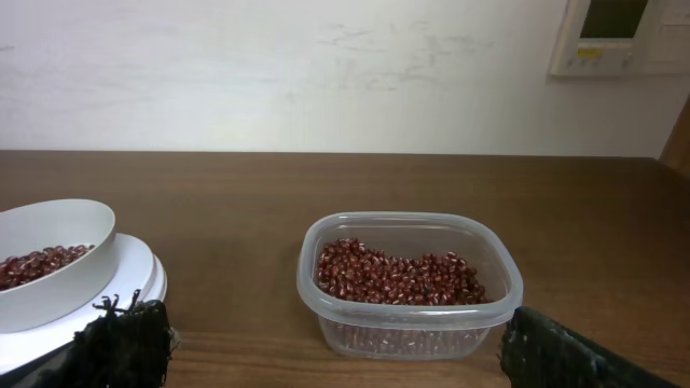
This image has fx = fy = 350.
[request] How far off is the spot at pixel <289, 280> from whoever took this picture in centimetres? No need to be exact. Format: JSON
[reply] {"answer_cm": 35}
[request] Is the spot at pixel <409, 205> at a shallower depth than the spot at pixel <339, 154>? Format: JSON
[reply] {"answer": true}
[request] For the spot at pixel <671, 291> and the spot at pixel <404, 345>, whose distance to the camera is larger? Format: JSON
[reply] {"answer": "spot at pixel <671, 291>"}
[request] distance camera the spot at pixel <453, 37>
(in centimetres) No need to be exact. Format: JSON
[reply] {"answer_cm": 54}
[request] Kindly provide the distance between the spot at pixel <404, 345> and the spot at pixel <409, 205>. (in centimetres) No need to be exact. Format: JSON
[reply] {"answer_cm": 25}
